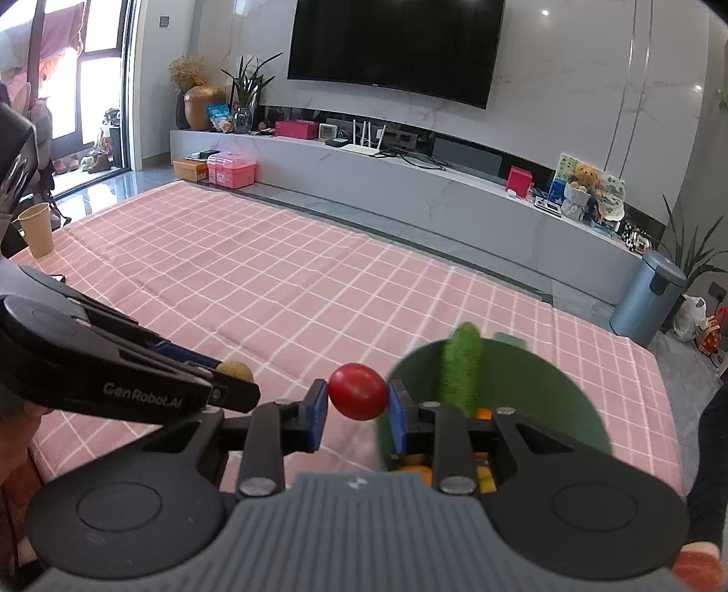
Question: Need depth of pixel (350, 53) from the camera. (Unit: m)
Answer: 1.53

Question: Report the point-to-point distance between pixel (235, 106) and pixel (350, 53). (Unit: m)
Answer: 0.96

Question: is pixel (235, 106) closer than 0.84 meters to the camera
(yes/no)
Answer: no

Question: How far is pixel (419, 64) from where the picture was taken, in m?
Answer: 1.42

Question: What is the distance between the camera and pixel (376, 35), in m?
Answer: 1.41

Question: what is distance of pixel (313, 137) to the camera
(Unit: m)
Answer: 1.95

